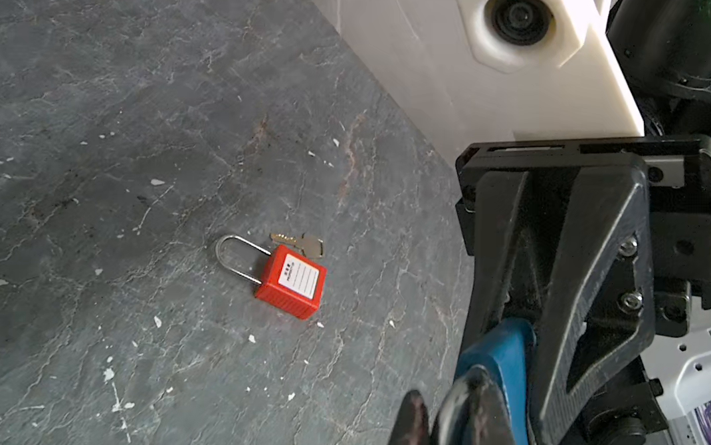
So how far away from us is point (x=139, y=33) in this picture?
Roughly 43.8 centimeters
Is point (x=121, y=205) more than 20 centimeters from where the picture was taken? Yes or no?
Yes
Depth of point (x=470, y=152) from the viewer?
Roughly 19.1 centimeters
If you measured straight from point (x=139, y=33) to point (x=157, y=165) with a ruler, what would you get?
Roughly 13.7 centimeters
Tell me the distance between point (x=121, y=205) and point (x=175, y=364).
Roughly 11.0 centimeters
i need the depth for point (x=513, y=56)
Roughly 12.7 centimeters
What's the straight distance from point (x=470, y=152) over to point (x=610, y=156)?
Roughly 6.3 centimeters
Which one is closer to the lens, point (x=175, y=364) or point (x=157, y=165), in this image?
Point (x=175, y=364)
